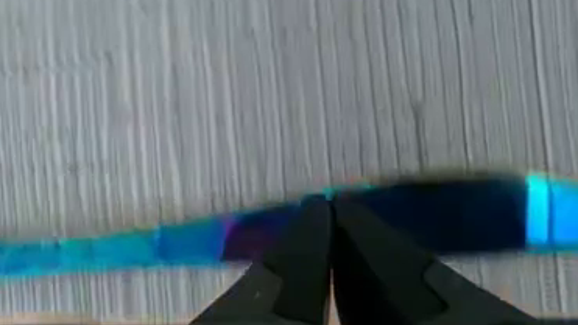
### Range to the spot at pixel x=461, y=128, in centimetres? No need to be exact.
12 centimetres

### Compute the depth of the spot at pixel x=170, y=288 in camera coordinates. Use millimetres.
138 millimetres

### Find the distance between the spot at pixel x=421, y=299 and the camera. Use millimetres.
64 millimetres

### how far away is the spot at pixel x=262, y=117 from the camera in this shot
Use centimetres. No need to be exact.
13 centimetres

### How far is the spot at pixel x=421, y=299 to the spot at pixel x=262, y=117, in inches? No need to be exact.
3 inches

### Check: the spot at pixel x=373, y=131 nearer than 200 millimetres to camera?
yes

